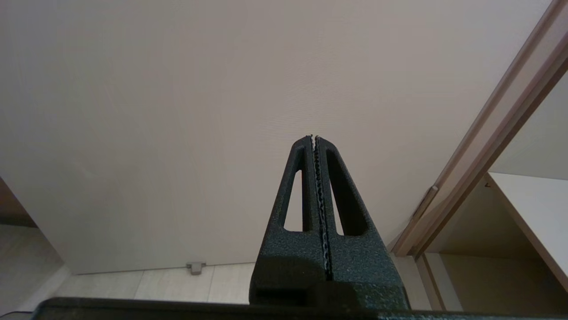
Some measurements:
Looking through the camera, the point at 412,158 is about 629 mm away.
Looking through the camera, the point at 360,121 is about 541 mm away.
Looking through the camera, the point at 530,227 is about 536 mm away.
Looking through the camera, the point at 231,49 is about 420 mm away.
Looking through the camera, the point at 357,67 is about 466 mm away.
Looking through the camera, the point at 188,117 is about 481 mm away.
